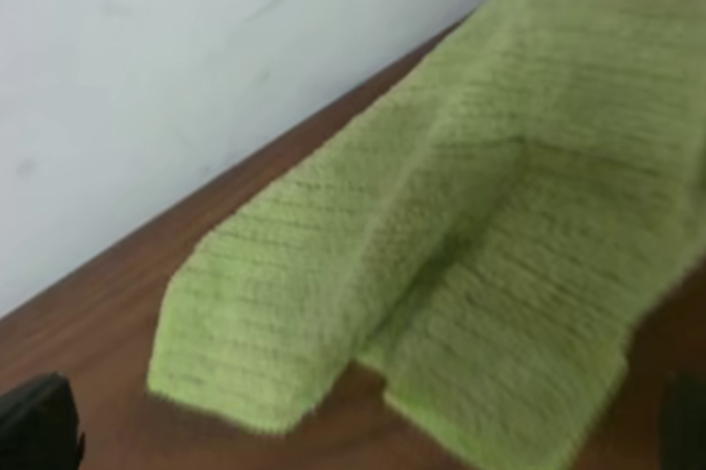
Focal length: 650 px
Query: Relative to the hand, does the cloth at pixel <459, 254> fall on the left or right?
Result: I'd say right.
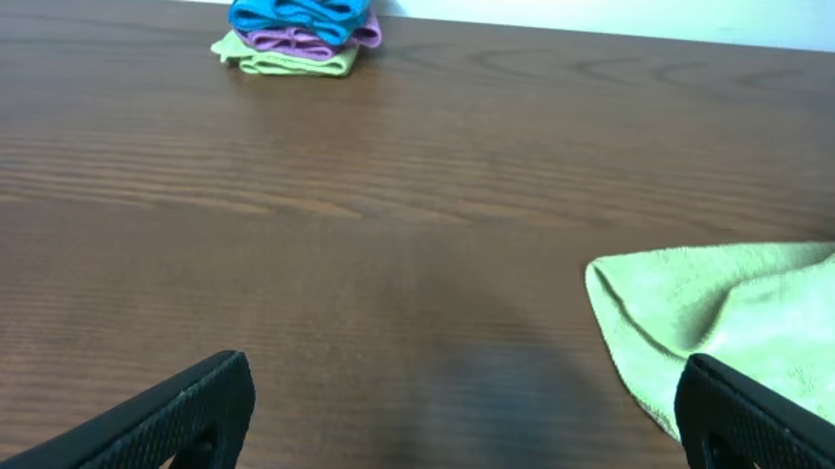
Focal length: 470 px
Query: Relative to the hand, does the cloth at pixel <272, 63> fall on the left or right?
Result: I'd say left.
